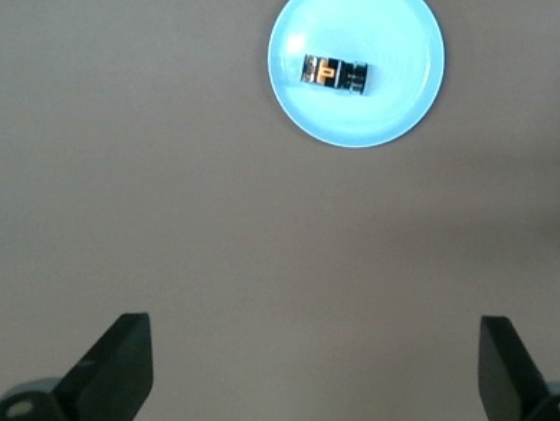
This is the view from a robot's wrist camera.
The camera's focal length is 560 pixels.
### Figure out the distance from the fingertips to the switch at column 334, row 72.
16.7 inches

